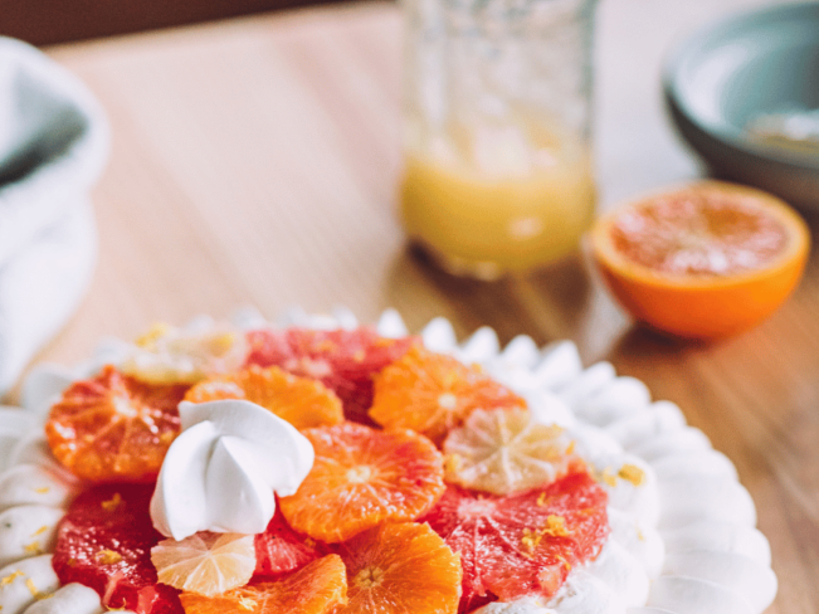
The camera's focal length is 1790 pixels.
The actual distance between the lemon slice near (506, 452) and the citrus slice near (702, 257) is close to 134 mm.
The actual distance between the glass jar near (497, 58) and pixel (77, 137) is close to 151 mm.
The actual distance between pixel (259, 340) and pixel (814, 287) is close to 221 mm.
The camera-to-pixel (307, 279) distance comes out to 667 mm.
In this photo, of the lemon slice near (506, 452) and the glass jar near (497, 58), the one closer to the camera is the lemon slice.
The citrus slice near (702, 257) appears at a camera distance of 607 mm.
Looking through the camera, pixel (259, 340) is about 555 mm away.
